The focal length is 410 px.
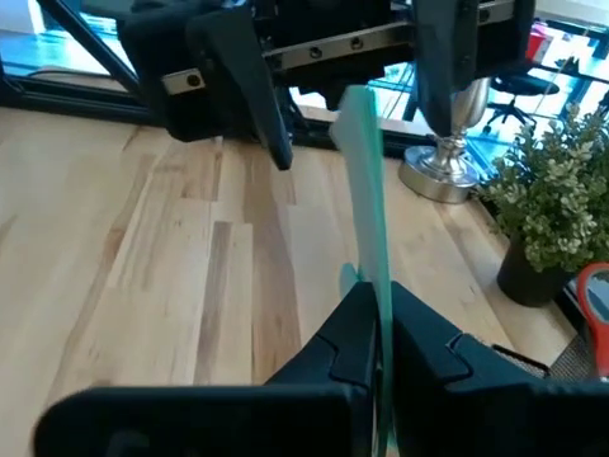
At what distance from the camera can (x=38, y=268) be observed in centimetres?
38.4

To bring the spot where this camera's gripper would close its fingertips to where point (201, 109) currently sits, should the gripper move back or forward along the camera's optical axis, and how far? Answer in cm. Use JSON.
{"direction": "forward", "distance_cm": 10.3}

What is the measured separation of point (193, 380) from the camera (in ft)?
1.056

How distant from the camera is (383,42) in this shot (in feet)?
0.635

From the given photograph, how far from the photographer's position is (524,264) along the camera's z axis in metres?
0.429

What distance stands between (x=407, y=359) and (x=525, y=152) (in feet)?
1.299

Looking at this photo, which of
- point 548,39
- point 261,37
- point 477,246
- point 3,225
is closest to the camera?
point 261,37

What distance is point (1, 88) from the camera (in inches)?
23.05

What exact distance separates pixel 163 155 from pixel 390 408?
1.801ft

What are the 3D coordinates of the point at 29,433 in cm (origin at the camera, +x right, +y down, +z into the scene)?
(-17.4, 13.1, 27.5)

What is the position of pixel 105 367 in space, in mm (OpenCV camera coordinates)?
(-147, 104, 319)

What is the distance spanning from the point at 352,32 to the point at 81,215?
14.52 inches

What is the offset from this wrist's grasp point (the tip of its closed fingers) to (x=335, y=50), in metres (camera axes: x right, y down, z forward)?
(-0.005, -0.103, 0.085)

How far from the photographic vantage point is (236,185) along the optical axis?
547 millimetres

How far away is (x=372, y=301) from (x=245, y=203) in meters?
0.440

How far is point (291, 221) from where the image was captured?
507 mm

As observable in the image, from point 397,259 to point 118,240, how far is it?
30.4 cm

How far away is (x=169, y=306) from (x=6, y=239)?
171 mm

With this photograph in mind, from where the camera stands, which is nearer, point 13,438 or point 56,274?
point 13,438

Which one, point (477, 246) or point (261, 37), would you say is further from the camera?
point (477, 246)

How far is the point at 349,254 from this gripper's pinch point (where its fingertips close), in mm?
371

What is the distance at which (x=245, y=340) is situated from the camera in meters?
0.358

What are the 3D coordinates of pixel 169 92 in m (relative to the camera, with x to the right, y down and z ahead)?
(-0.064, -0.066, 0.204)

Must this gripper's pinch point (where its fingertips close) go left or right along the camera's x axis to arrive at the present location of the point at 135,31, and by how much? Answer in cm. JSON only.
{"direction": "left", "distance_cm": 9.3}

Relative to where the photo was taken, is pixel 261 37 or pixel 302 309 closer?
pixel 261 37

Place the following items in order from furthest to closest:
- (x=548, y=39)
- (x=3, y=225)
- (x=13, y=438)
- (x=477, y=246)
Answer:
(x=548, y=39), (x=477, y=246), (x=3, y=225), (x=13, y=438)

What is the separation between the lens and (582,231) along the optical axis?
0.332m
